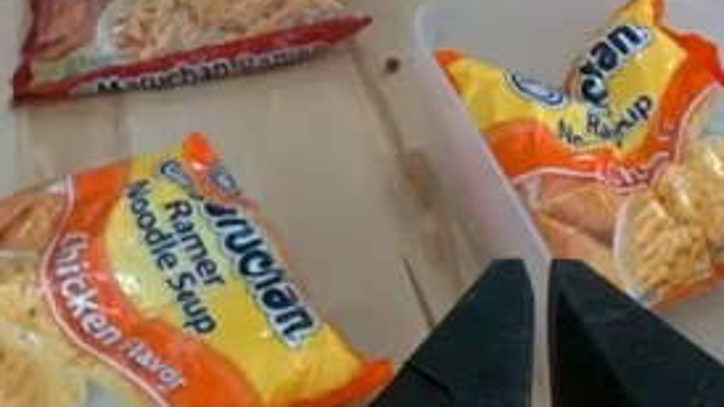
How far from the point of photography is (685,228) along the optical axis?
0.873ft

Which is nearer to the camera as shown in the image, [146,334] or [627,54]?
[146,334]

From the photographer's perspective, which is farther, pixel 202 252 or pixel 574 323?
pixel 202 252

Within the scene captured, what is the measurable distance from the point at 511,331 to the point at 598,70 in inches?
9.76

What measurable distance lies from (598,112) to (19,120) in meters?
0.228

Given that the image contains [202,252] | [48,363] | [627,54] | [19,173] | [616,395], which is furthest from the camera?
[19,173]

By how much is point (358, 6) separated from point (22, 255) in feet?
0.646

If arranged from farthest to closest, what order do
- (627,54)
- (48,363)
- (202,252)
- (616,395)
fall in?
(627,54) → (202,252) → (48,363) → (616,395)

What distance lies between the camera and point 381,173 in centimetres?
33.7

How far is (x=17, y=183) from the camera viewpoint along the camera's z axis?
13.38 inches

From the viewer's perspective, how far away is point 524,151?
27.5cm

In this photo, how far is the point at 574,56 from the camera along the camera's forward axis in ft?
1.079

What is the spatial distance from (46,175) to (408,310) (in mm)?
149

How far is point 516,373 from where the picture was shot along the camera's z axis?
0.246ft

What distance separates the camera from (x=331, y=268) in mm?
307

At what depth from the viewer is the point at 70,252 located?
0.274m

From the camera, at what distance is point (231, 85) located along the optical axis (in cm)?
37.4

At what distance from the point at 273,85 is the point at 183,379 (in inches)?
6.32

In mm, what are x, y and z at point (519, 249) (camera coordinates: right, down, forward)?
(46, 13, 250)

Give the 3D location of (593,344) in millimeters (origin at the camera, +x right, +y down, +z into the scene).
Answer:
(22, 13, 81)

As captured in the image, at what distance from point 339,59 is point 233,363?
0.565 feet

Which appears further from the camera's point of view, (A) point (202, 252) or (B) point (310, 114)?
(B) point (310, 114)

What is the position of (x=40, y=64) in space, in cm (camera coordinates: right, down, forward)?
(-13.0, -5.7, 37.1)
